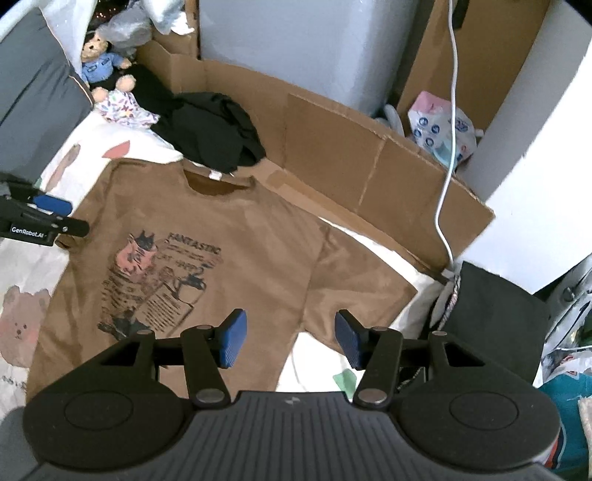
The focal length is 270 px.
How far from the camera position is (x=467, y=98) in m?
0.518

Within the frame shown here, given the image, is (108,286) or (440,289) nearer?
(108,286)

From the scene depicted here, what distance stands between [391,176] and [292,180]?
0.840 feet

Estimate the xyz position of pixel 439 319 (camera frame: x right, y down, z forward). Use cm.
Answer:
(26.2, 12.2, 43.5)

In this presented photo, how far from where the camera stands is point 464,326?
364mm

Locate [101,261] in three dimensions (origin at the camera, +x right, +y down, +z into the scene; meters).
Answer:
(-0.395, 0.021, 0.472)

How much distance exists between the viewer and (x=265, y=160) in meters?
0.684

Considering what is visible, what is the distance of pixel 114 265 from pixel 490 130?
0.912 meters

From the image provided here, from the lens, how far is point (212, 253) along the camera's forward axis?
0.511m

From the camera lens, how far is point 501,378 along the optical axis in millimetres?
52

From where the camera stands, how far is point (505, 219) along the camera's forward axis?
0.367m

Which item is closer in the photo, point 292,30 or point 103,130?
point 292,30

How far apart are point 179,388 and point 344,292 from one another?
1.092ft

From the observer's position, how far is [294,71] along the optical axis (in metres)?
0.502

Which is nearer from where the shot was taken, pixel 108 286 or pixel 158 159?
pixel 108 286

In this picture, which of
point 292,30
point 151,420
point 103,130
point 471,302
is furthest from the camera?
point 103,130

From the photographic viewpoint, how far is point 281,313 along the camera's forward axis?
1.524ft

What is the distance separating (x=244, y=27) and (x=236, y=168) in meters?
0.354

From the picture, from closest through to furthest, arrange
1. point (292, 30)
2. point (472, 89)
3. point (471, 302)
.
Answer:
1. point (471, 302)
2. point (292, 30)
3. point (472, 89)

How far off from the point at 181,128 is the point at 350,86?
1.326 ft

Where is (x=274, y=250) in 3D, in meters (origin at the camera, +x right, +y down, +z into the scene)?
(-0.035, -0.001, 0.526)

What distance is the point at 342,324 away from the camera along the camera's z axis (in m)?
0.121

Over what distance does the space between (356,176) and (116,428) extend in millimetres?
557
